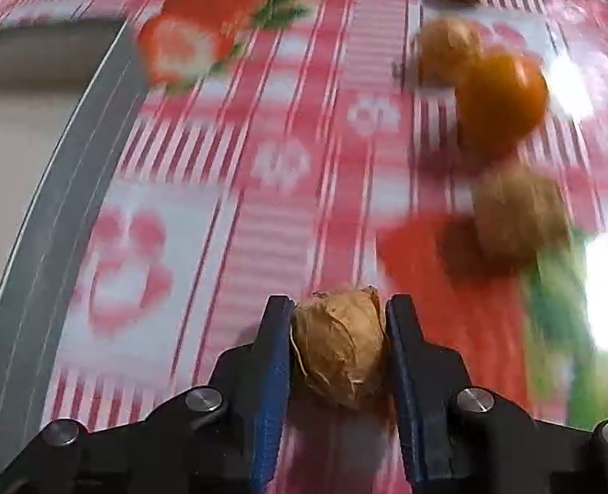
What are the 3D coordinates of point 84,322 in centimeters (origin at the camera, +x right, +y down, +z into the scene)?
(-7.0, 2.5, 13.9)

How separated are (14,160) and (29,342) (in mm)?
90

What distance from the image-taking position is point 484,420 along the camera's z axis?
73 millimetres

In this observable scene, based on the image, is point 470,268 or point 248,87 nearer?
point 470,268

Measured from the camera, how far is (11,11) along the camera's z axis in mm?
239

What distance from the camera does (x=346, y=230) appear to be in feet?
0.486

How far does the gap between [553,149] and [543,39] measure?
0.071 meters

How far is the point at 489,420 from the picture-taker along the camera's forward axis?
2.89 inches

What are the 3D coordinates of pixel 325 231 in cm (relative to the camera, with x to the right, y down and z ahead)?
(0.7, -0.5, 14.9)

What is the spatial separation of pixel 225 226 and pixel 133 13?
148 mm

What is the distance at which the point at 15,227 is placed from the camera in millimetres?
154

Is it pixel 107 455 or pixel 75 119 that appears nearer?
pixel 107 455

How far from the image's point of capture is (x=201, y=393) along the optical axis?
0.085 meters

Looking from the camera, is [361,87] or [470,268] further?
[361,87]

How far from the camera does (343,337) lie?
10.7 cm

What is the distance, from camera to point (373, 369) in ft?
0.356

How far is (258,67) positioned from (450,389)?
0.498ft

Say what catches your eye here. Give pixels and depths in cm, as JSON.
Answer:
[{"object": "papery brown fruit", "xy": [337, 346], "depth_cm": 10.7}]
